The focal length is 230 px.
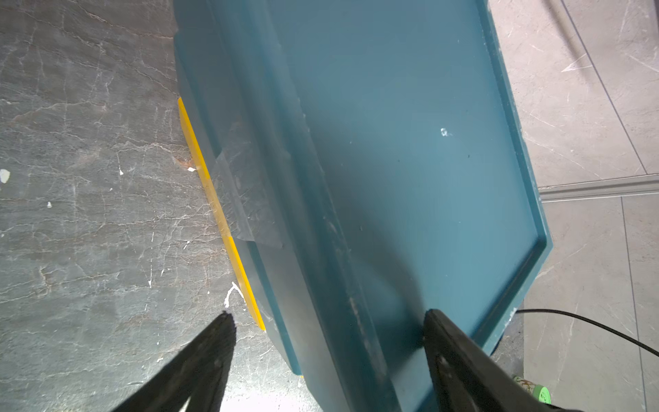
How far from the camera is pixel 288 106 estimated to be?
7.2 cm

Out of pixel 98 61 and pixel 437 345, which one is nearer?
pixel 437 345

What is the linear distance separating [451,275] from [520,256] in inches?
3.14

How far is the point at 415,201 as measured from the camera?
10.3 centimetres

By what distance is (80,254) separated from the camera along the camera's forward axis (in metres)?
0.201

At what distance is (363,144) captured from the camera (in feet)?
0.297

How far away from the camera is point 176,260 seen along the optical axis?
0.236 meters

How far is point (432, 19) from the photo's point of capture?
125mm

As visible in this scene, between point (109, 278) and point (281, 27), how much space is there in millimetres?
258

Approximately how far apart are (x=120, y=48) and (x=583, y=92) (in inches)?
26.62

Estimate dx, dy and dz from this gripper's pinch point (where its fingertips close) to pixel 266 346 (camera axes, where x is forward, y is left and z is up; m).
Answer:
(0.177, 0.074, -0.114)

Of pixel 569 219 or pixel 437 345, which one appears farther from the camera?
pixel 569 219

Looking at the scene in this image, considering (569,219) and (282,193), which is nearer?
(282,193)

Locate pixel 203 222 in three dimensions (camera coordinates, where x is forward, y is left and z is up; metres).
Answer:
(0.252, 0.137, -0.026)

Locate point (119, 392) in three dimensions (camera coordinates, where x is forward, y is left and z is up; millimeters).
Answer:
(205, 186, -163)

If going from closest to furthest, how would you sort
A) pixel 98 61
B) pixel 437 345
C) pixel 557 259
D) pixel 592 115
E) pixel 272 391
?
pixel 437 345 → pixel 98 61 → pixel 272 391 → pixel 592 115 → pixel 557 259

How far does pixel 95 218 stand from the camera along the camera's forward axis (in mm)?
208

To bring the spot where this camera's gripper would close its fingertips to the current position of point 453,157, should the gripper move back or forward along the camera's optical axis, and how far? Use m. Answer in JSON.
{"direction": "forward", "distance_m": 0.027}

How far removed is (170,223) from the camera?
237 mm

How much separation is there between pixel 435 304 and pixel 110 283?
270 mm

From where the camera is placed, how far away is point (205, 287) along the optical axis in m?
0.247

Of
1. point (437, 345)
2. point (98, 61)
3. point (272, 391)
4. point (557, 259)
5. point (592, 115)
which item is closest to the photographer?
point (437, 345)

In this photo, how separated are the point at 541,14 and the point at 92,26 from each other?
0.539 m

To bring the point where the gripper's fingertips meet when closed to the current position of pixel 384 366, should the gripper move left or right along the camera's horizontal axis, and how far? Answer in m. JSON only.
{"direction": "right", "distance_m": 0.019}

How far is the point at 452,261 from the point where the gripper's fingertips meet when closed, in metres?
0.066

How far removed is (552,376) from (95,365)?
934 millimetres

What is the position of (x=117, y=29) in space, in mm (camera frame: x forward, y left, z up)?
(231, 212, 157)
